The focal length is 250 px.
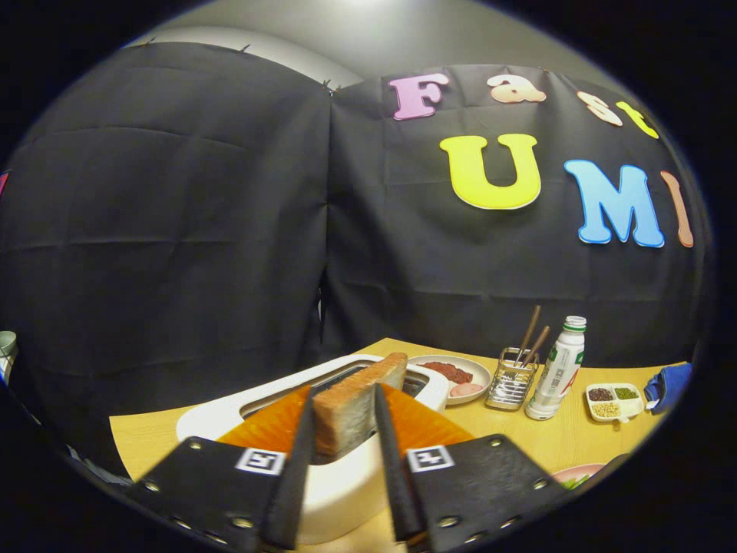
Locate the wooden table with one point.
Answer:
(563, 442)

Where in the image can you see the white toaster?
[342,491]

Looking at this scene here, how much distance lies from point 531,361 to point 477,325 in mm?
269

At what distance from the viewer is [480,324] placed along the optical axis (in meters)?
0.565

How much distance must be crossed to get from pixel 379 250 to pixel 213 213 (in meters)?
0.461

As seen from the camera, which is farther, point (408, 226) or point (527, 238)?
point (408, 226)

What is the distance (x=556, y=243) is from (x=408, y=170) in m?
0.470

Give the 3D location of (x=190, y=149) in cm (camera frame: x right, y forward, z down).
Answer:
(-42.6, 40.2, -36.6)

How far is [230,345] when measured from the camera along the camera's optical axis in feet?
1.766

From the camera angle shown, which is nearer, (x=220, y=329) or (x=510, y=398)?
(x=510, y=398)

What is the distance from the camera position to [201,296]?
1.579 feet

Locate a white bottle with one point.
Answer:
(557, 369)

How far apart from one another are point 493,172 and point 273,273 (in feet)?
2.195

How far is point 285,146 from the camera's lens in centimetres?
61.0

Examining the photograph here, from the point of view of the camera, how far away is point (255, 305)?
0.593m

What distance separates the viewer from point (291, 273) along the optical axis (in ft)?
2.214

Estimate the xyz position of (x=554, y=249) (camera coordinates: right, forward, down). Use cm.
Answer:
(45.7, 46.9, -7.8)

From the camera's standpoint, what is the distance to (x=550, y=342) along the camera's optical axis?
0.470m

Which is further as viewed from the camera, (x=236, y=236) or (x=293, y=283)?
(x=293, y=283)

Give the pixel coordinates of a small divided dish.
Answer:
[613,401]

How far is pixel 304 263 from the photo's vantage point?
2.322 feet

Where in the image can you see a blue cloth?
(669, 384)
